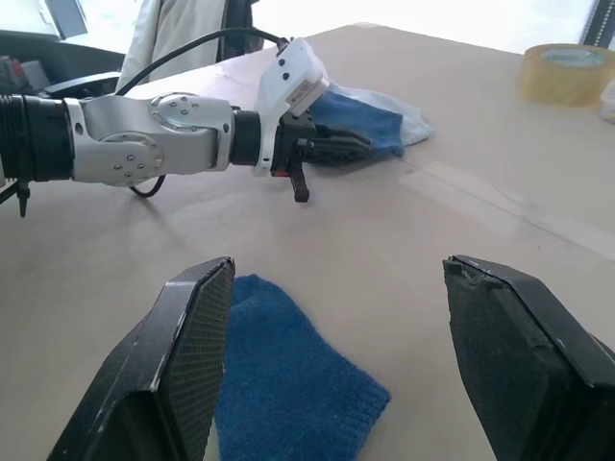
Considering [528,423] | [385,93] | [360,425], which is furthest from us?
[385,93]

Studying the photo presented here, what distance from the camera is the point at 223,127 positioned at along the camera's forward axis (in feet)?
0.988

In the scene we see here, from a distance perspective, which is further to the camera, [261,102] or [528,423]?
[261,102]

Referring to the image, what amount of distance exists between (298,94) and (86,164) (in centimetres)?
16.2

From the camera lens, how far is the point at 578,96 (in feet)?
1.447

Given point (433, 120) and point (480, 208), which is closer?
point (480, 208)

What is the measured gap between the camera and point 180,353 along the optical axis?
0.063 m

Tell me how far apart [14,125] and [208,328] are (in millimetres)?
252

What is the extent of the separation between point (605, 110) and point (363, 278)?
14.63 inches

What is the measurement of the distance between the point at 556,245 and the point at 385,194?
139mm

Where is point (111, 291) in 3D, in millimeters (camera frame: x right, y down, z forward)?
(-141, 44, 280)

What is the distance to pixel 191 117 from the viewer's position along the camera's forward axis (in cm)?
29.3

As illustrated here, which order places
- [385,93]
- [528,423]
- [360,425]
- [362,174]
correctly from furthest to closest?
[385,93]
[362,174]
[360,425]
[528,423]

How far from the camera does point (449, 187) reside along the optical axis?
1.135ft

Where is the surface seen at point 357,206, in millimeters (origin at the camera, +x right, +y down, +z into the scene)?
(49, -23, 334)

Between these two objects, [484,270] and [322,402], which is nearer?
[484,270]

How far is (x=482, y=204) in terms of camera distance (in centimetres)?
32.3

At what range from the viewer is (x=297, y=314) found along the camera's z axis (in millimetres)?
241

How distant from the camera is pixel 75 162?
26.3 centimetres

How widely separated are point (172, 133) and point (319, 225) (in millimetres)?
136

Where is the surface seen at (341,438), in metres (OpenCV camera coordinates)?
(0.019, 0.100, 0.183)

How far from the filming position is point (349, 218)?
32.3 centimetres

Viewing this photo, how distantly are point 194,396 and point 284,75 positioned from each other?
268 mm
